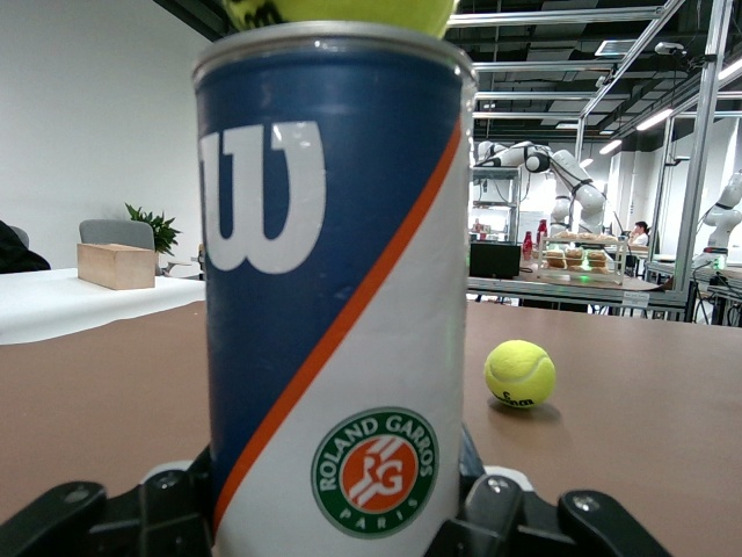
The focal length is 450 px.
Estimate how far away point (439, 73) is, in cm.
9.0
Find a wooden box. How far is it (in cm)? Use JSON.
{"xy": [111, 266], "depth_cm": 105.0}
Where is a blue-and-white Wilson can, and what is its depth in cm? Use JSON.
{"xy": [336, 122], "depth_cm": 8.4}
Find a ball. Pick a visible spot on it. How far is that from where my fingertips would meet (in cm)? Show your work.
Where the fingertips would meet: pixel (346, 453), depth ~ 16.4 cm
Ball: pixel (518, 368), depth ~ 43.3 cm
Forward = object depth - fingertip depth = 43.3 - 16.4 = 26.9 cm
Right of the fingertips ~ 14.9 cm
Down from the fingertips ~ 2.0 cm
Straight-line distance = sqrt(forward**2 + right**2 + down**2) = sqrt(26.9**2 + 14.9**2 + 2.0**2) = 30.8 cm
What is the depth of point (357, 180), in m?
0.086
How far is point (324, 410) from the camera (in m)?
0.092
